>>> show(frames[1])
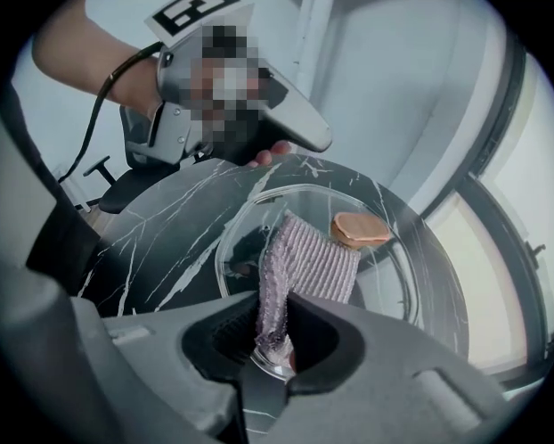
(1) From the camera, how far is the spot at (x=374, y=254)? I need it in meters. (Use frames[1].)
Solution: Maybe 0.188 m.
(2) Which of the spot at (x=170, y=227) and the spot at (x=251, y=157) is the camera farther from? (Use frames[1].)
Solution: It would be the spot at (x=170, y=227).
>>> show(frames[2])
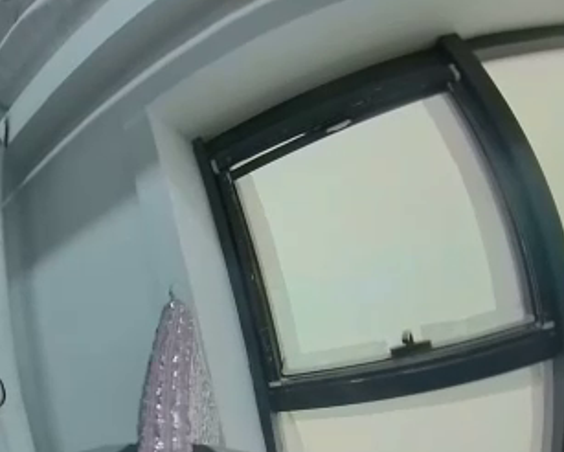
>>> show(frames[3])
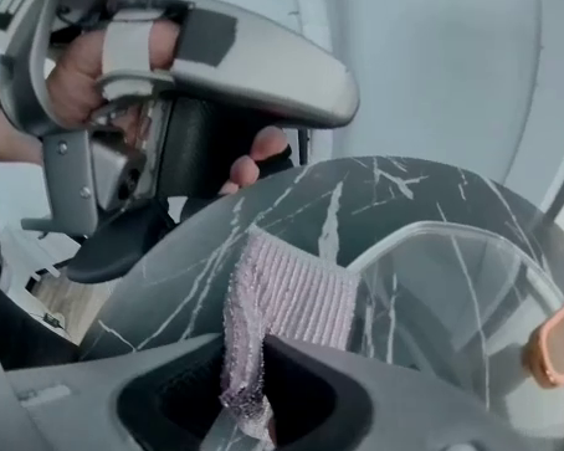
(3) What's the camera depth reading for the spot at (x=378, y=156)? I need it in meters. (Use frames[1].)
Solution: Around 0.417 m.
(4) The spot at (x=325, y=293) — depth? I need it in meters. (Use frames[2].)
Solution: Depth: 0.882 m.
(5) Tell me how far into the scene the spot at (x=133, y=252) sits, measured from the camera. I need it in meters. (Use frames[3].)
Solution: I'd estimate 0.571 m.
